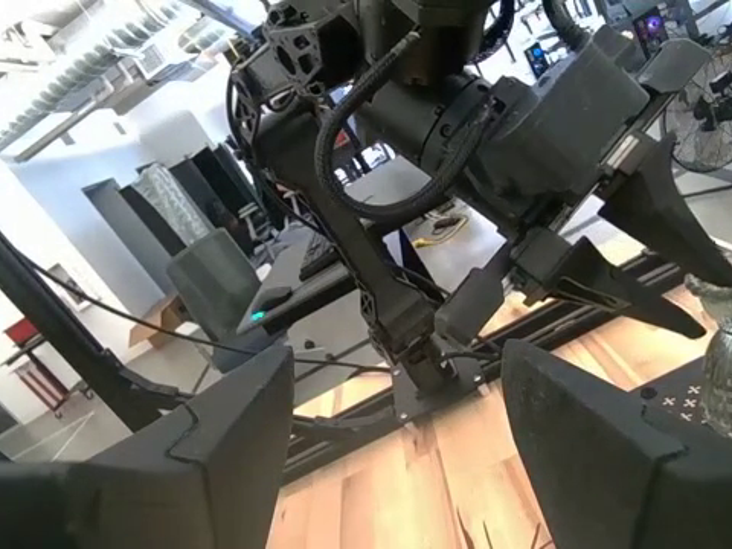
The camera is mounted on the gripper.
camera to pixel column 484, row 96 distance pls 247 mm
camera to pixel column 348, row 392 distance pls 805 mm
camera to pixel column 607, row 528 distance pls 71 mm
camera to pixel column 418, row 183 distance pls 1132 mm
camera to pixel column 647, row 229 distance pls 247 mm
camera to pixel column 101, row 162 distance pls 5050 mm
